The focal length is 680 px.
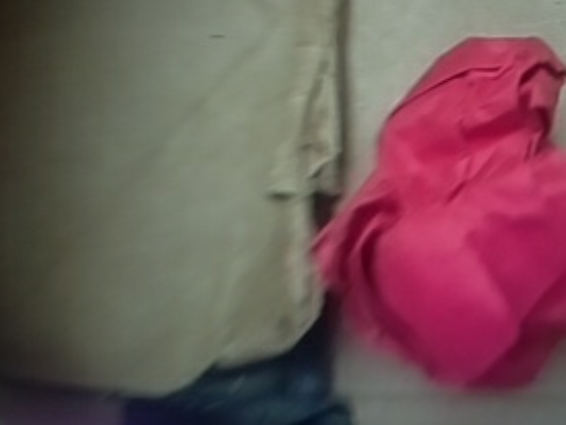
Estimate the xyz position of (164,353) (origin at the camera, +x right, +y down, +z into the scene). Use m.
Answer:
(-0.025, 0.029, 0.145)

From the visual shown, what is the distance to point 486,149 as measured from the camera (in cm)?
10.6

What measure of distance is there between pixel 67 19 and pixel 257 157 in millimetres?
53

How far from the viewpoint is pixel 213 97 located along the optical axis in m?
0.146

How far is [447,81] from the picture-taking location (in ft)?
0.366

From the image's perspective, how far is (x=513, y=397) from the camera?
0.446 feet

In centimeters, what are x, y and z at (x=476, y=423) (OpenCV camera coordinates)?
(4.0, 4.4, 13.6)

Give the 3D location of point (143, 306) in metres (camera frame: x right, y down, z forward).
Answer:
(-0.030, 0.020, 0.148)

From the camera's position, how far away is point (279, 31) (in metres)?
0.142

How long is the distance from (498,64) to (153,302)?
0.085 metres

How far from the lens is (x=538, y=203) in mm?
97

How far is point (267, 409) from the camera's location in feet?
0.452

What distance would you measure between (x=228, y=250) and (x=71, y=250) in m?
0.037

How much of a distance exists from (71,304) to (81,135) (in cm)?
3.7

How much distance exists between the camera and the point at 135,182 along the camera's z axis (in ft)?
0.495

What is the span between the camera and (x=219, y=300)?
0.456ft

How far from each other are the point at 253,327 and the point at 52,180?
63mm
